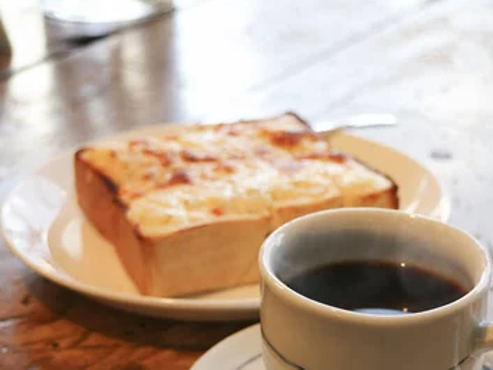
Operator: wondering how long the thick toast slice is
(in centimeters)
Robot: 13.3
Operator: how far away is the thick toast slice at 214,196 from the black coffee at 377,286
(in centimeters)
Robot: 13.7
Operator: Is the thick toast slice nearer the camera than the black coffee, or is it the reverse?
Robot: black coffee
Operator: What's the end-to-end length of the black coffee? (in centimeters)
Robot: 6.3
